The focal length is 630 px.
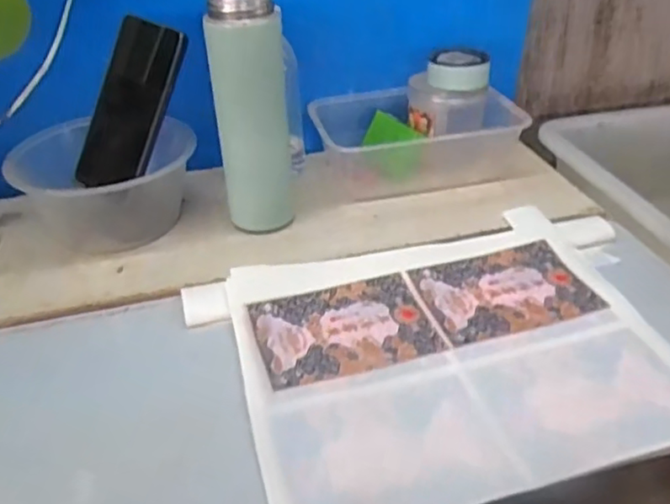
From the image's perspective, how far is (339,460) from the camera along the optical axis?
15.49 inches

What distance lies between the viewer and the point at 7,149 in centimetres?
62.3

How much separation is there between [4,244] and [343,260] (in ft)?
1.045

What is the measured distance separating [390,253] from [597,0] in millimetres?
425

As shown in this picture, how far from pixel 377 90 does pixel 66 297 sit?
402 mm

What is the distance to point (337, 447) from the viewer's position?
0.401m

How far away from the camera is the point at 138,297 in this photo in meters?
0.532

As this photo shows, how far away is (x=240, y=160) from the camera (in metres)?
0.569

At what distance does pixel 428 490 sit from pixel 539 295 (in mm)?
212

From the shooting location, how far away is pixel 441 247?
22.74 inches

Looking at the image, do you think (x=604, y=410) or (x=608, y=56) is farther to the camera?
(x=608, y=56)

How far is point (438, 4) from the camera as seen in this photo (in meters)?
0.682

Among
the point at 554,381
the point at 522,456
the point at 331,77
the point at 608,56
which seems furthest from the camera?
the point at 608,56

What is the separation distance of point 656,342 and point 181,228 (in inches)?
16.82

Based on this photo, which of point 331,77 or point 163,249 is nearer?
point 163,249

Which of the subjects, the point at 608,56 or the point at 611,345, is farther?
the point at 608,56

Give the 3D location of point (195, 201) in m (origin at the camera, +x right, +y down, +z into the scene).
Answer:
(-0.144, -0.053, 0.655)

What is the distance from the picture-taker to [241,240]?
23.37 inches

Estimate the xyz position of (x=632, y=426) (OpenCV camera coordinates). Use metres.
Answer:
(0.191, 0.112, 0.409)

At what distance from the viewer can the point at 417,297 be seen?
52.1 centimetres

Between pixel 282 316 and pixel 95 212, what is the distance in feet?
0.674

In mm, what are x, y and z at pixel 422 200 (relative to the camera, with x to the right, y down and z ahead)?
(90, -54, 658)

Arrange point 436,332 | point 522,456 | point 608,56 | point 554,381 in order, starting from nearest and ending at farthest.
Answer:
point 522,456
point 554,381
point 436,332
point 608,56
